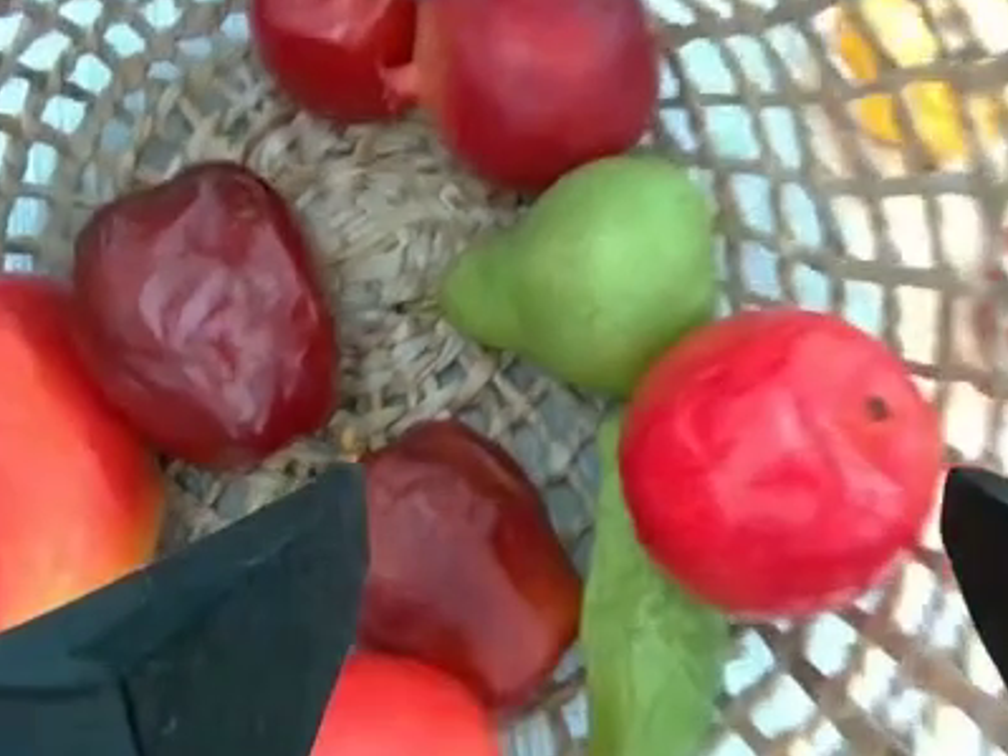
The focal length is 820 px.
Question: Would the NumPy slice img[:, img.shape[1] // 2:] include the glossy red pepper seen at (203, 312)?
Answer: no

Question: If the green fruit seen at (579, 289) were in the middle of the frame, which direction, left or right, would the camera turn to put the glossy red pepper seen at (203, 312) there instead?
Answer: left

